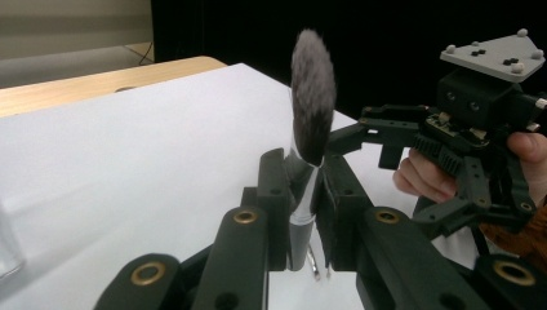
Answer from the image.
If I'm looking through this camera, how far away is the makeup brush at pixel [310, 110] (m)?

0.069

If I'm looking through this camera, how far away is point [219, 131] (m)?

0.388

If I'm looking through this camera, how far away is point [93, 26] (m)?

1.358

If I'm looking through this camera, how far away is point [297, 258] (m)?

0.109

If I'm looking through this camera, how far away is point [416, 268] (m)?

0.053

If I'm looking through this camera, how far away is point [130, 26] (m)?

1.523

